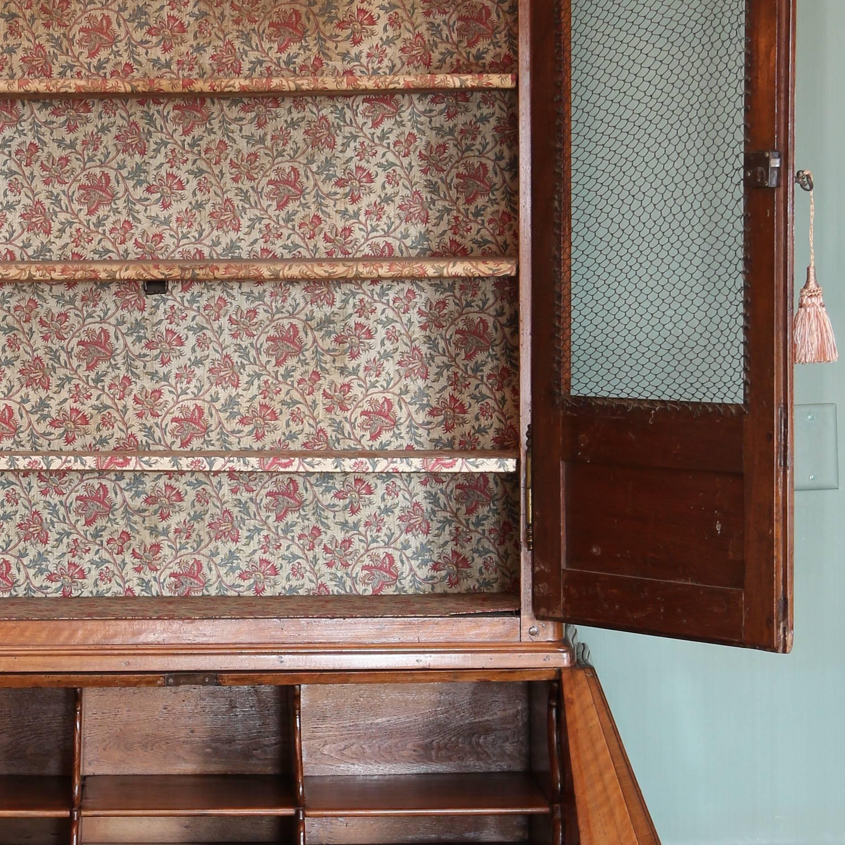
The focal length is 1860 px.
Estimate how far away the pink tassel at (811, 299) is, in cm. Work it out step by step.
Opposite edges: (811, 173), (810, 364)
True size ≈ 27.3 cm
Size in the image = sqrt((811 - 810)^2 + (364 - 173)^2) = 191 px
Depth = focal length * true size / size in the image = 1860 * 27.3 / 191 = 265.9 cm
